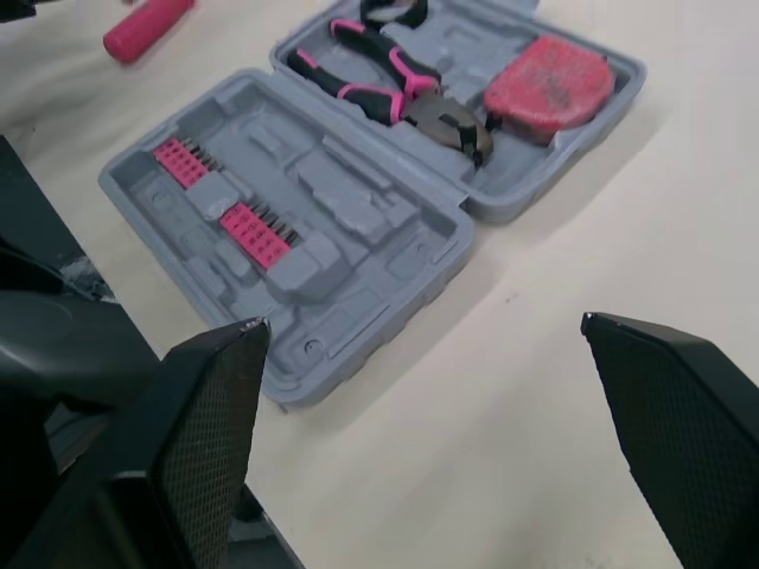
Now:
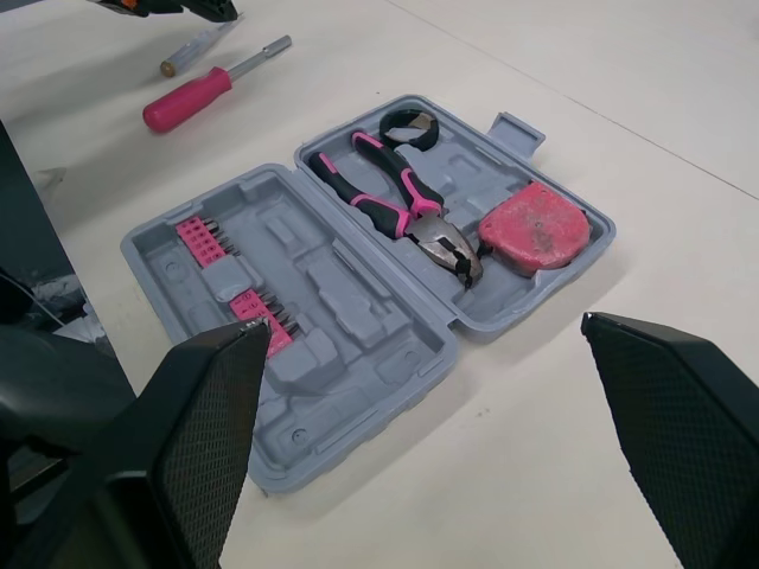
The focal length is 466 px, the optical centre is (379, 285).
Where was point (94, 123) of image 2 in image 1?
[59, 67]
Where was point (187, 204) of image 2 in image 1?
[162, 126]
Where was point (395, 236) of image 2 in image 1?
[390, 121]
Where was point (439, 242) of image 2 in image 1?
[440, 120]
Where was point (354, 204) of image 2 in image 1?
[341, 96]
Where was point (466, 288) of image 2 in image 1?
[477, 165]
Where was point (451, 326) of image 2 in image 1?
[463, 206]
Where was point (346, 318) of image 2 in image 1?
[347, 216]
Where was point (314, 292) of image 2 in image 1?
[309, 196]
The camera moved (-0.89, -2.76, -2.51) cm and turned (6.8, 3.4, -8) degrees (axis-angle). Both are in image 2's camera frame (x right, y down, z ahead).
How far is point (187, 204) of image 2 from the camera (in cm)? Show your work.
Same point in image 1: (162, 126)
Lens distortion: small
Without the rotation = (162, 126) rotated by (-6.8, -3.4, 8) degrees = (157, 152)
Parallax in y = 152 − 204 = -52 px
Pixels from centre = 152 − 285 = -133 px
Depth = (focal length × move down − pixels from centre × move ahead) ÷ parallax = (466 × (-2.76) − (-133) × (-2.51)) ÷ (-52) = (-1286.16 − 333.83) ÷ (-52) = -1619.99 ÷ (-52) = 31.2 cm
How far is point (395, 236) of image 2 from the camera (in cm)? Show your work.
Same point in image 1: (390, 121)
Lens distortion: small
Without the rotation = (390, 121) rotated by (-6.8, -3.4, 8) degrees = (381, 182)
Parallax in y = 182 − 236 = -54 px
Pixels from centre = 182 − 285 = -103 px
Depth = (focal length × move down − pixels from centre × move ahead) ÷ parallax = (466 × (-2.76) − (-103) × (-2.51)) ÷ (-54) = (-1286.16 − 258.53) ÷ (-54) = -1544.69 ÷ (-54) = 28.6 cm
